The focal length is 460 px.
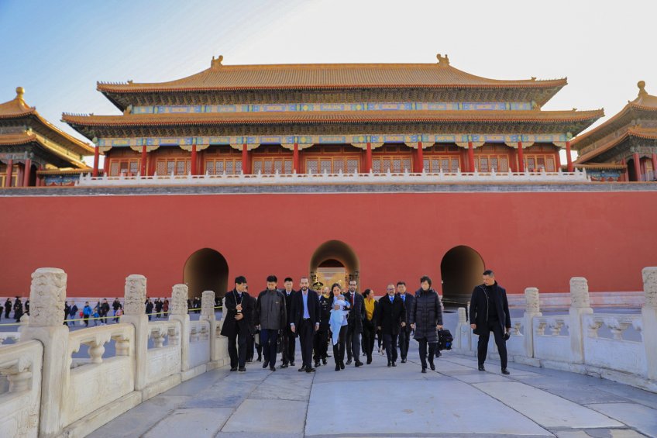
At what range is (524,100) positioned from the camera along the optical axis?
19969mm

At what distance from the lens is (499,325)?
599cm

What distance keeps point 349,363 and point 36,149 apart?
64.1 ft

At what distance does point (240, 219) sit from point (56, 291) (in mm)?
13189

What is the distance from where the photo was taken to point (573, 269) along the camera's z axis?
16.2m

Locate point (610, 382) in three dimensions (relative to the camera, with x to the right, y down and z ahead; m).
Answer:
(3.15, 1.83, 5.19)

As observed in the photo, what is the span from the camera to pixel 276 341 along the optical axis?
21.7 feet

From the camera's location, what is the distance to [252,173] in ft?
62.8

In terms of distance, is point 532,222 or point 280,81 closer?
point 532,222

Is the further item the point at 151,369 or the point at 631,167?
the point at 631,167

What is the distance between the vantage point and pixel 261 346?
7.88 metres

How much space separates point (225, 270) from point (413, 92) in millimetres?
11667

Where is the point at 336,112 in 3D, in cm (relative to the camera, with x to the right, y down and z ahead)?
(33, -424, 1853)

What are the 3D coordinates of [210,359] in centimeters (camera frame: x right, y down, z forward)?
(-174, 207, 684)

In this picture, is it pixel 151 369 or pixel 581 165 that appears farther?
pixel 581 165

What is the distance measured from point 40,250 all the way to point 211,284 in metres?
6.80

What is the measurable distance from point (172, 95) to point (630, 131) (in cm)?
1910

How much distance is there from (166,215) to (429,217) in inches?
369

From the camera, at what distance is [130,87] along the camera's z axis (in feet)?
63.7

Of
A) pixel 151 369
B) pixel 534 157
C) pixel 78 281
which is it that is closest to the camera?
pixel 151 369

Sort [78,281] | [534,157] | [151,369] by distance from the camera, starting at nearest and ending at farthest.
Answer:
1. [151,369]
2. [78,281]
3. [534,157]

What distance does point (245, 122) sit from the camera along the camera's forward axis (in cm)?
1806

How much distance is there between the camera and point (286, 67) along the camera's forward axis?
23234mm
